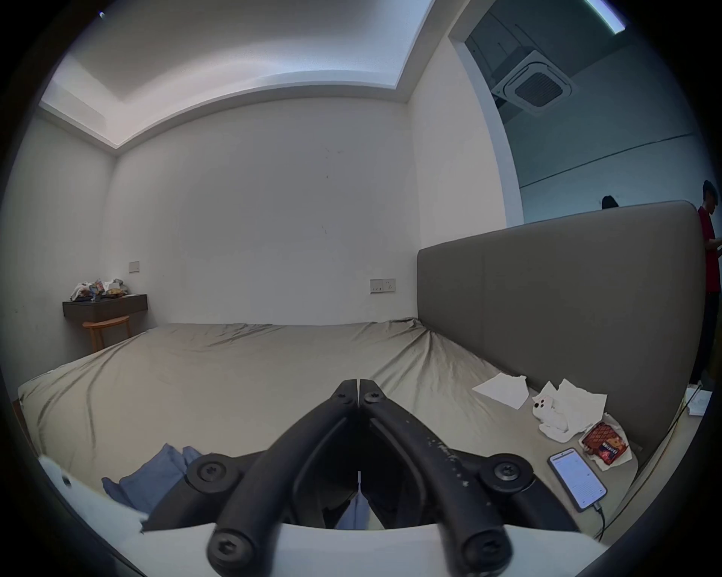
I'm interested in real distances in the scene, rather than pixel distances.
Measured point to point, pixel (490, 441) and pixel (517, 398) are 20cm apart.
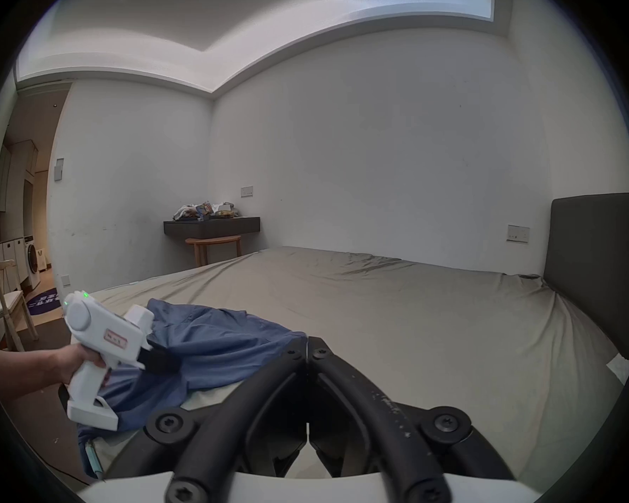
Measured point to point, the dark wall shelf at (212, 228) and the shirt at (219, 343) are 128cm apart.
